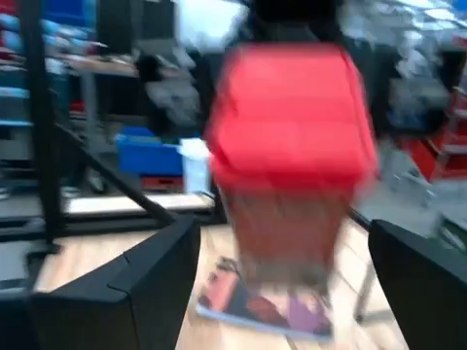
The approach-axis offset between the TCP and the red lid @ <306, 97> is 0.009 m.
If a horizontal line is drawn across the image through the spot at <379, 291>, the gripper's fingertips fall above it.
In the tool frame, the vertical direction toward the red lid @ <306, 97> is up.
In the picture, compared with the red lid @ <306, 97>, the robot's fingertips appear lower.
